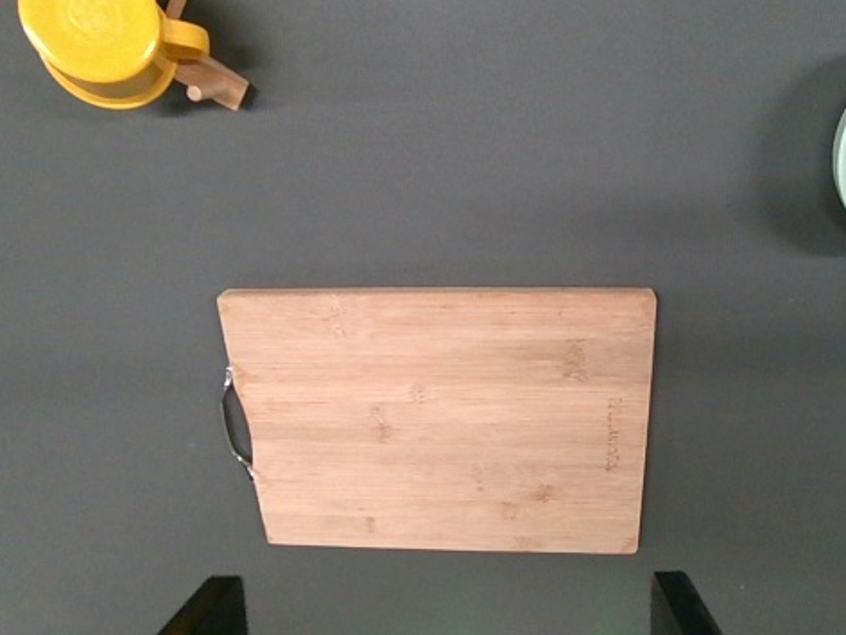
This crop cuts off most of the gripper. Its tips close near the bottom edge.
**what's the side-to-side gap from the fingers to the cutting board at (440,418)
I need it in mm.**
34mm to the left

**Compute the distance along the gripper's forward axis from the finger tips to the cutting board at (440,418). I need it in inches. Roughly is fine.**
About 15in

